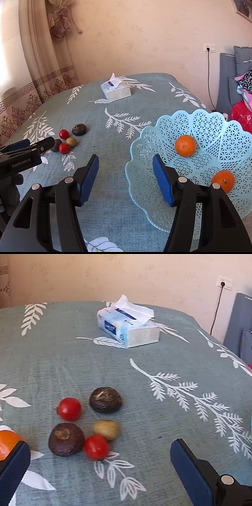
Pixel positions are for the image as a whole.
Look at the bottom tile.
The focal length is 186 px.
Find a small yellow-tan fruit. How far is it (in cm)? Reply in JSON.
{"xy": [107, 429], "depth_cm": 19.8}
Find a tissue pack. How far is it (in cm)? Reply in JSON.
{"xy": [128, 328], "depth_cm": 34.1}
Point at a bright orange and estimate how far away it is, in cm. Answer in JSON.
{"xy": [2, 444], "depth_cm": 16.1}
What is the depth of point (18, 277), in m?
0.878
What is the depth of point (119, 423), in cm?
22.9
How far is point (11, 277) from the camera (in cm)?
87.1
